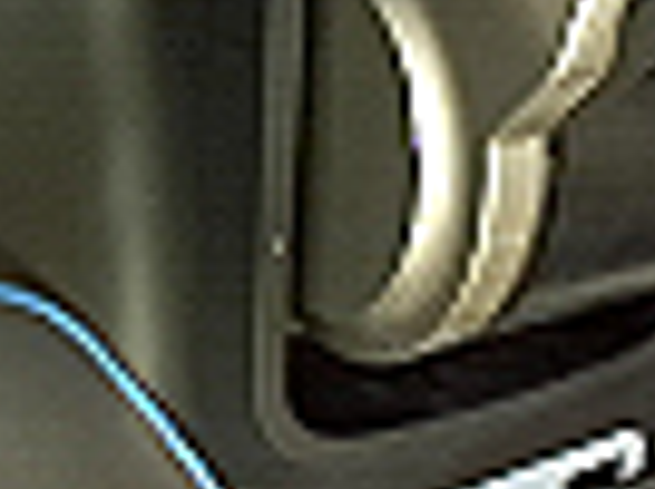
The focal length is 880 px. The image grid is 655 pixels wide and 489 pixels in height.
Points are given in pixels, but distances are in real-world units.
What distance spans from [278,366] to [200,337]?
1.00 inches

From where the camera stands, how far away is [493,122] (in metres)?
0.20

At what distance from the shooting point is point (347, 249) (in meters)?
0.24

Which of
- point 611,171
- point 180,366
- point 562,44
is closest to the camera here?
point 562,44

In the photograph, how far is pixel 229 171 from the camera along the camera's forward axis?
24.1cm

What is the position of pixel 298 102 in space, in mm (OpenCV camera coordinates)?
(-8, -38, 235)

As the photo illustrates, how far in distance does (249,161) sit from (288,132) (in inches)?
0.53

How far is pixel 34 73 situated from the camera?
22.7cm

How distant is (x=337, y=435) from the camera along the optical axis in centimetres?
28.5

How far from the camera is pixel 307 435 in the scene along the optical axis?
10.85 inches

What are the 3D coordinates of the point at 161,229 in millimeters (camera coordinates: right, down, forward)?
(-49, -4, 254)

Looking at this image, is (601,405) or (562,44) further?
(601,405)

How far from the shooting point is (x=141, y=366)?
26.3cm

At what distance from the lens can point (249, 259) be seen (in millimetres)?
247

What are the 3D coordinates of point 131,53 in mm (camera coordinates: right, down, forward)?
(-54, -53, 237)

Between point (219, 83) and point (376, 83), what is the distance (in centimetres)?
4.6

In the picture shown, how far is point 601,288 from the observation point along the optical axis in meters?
0.25

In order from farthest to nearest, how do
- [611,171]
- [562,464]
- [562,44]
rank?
[562,464] → [611,171] → [562,44]

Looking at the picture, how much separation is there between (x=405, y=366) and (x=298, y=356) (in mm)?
43

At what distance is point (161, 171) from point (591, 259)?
119mm

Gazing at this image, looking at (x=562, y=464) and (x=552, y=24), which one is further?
(x=562, y=464)

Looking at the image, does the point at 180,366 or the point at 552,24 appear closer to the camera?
the point at 552,24
